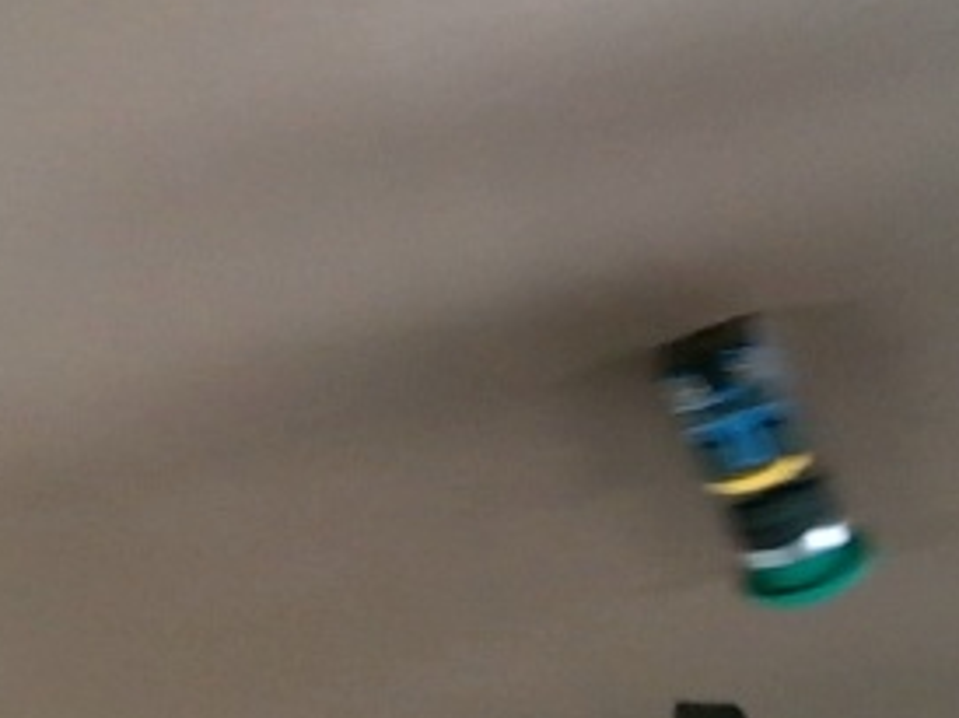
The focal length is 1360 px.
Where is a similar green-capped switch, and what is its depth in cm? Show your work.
Location: (761, 460)
Edges: (694, 335), (822, 595)
Apparent size = sqrt((822 - 694)^2 + (595 - 335)^2) = 290 px
Actual size ≈ 8.3 cm
Depth = focal length * actual size / apparent size = 1360 * 8.3 / 290 = 38.9 cm
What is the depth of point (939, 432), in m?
0.40
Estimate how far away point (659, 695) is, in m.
0.44
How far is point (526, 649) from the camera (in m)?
0.44
